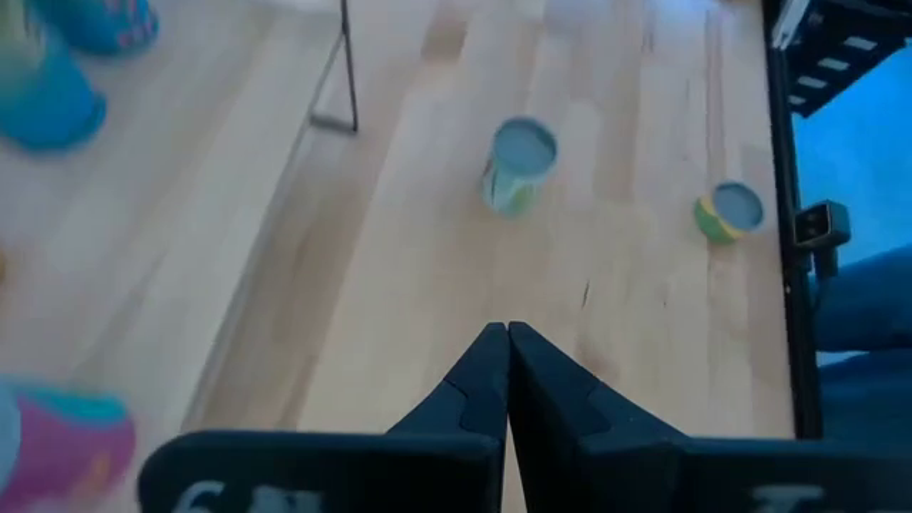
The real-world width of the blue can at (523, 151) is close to 5.4cm.
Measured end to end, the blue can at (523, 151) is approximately 10.5cm.
